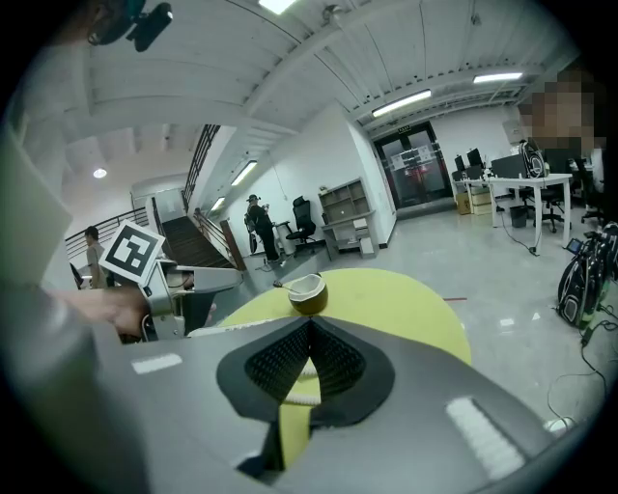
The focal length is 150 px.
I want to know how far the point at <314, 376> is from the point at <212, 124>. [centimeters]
Roughly 408.6 cm.
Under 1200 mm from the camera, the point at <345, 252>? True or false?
false
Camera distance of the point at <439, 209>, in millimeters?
It's roughly 2971 mm from the lens.
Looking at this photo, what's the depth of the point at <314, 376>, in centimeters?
Maybe 16.3 cm.
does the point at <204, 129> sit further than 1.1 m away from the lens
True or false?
true
